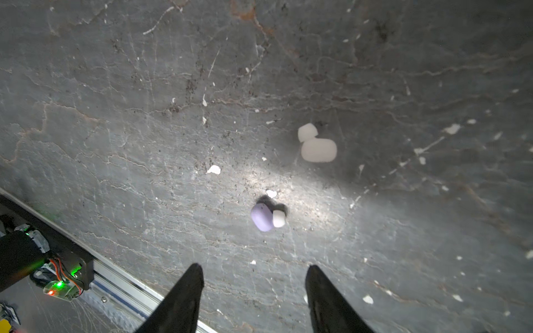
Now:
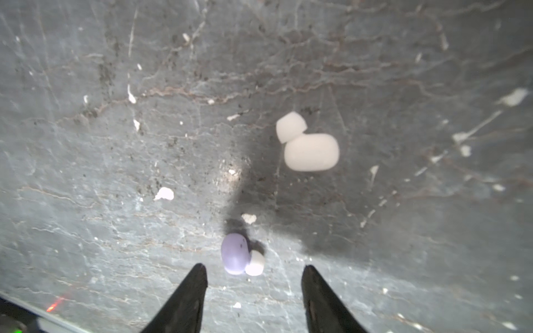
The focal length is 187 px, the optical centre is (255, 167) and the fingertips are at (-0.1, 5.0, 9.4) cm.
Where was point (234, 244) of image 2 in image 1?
[258, 212]
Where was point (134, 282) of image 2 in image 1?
[177, 236]
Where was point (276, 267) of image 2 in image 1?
[286, 233]
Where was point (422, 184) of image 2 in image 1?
[393, 180]
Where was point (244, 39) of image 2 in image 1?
[283, 75]
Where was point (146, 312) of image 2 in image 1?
[181, 262]
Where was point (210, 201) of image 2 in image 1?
[245, 178]
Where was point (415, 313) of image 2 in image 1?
[387, 280]
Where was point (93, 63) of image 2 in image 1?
[184, 78]
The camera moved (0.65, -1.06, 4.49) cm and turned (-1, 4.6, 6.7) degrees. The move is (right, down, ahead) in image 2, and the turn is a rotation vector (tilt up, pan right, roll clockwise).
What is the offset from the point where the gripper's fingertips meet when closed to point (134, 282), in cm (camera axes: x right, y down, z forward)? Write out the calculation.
In image 1: (177, 236)
Lens distortion: small
Without the rotation = (177, 236) rotated by (1, -4.6, -6.7) degrees = (168, 244)
Shift in y = 244 - 282 = -38 px
Pixels from centre = 244 - 167 = 77 px
Depth = (focal length · move down - pixels from centre · move ahead) / shift = (187 · (-1.06) - 77 · 4.49) / (-38) = (-198.22 - 345.73) / (-38) = -543.95 / (-38) = 14.3 cm
Right of the camera ≈ -9.2 cm
Down from the camera ≈ 8.3 cm
Offset = (right, down, depth) - fingertips = (-9.2, 8.3, 14.3) - (-0.1, 5.0, 9.4) = (-9.1, 3.3, 4.9) cm
Between the fingers? no
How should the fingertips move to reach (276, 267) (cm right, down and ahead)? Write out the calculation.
In image 1: (286, 233)
Lens distortion: small
Without the rotation = (286, 233) rotated by (1, -4.6, -6.7) degrees = (278, 226)
Shift in y = 226 - 267 = -41 px
Pixels from centre = 226 - 167 = 59 px
Depth = (focal length · move down - pixels from centre · move ahead) / shift = (187 · (-1.06) - 59 · 4.49) / (-41) = (-198.22 - 264.91) / (-41) = -463.13 / (-41) = 11.3 cm
Right of the camera ≈ 1.3 cm
Down from the camera ≈ 5.7 cm
Offset = (right, down, depth) - fingertips = (1.3, 5.7, 11.3) - (-0.1, 5.0, 9.4) = (1.4, 0.7, 1.9) cm
Between the fingers? maybe
